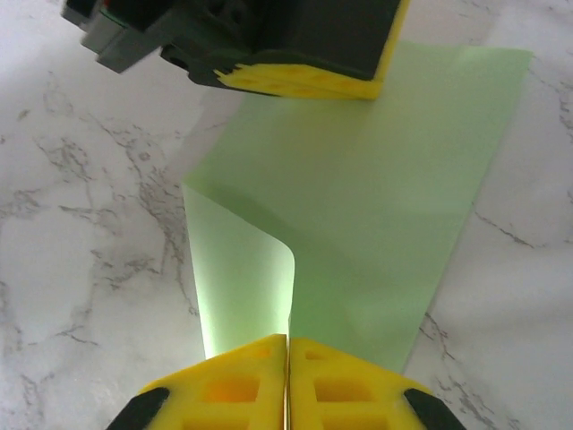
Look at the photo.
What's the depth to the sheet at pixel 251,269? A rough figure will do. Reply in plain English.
The estimated depth of the sheet at pixel 251,269 from the camera is 12 cm.
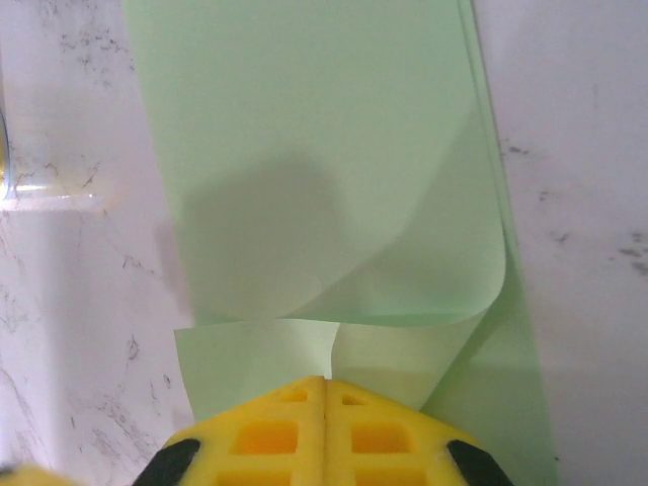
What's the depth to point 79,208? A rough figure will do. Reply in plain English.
The estimated depth of point 79,208 from the camera is 17 cm.
